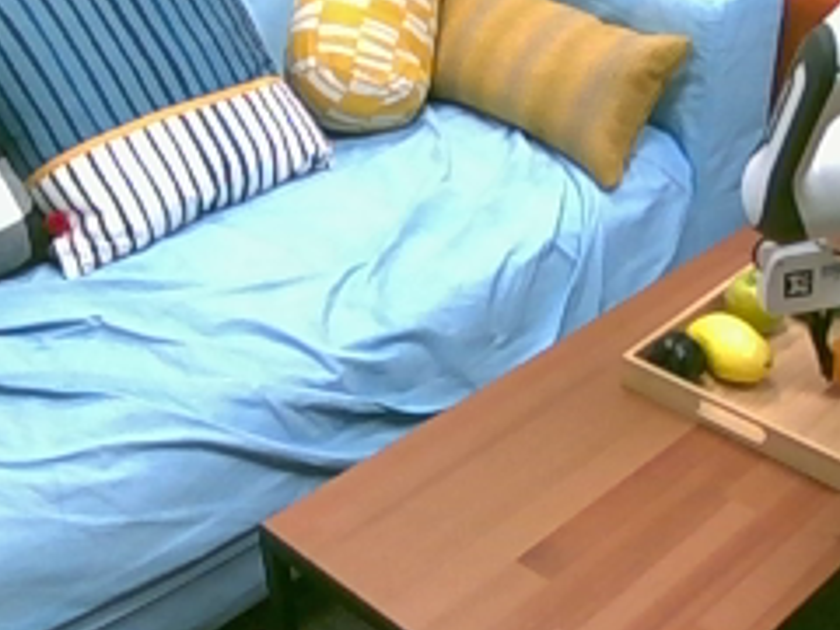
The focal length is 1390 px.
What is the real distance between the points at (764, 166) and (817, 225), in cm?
7.3
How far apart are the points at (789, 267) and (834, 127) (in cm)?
27.1
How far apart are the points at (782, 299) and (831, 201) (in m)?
0.201
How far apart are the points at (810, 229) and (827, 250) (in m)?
0.159
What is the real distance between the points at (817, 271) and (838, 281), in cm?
2.6
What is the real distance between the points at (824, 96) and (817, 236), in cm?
17.0
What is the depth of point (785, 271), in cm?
142.6
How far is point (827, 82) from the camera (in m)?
1.136
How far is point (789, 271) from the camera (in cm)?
142.7
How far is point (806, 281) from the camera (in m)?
1.436
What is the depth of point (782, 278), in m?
1.430
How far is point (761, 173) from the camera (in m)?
1.276
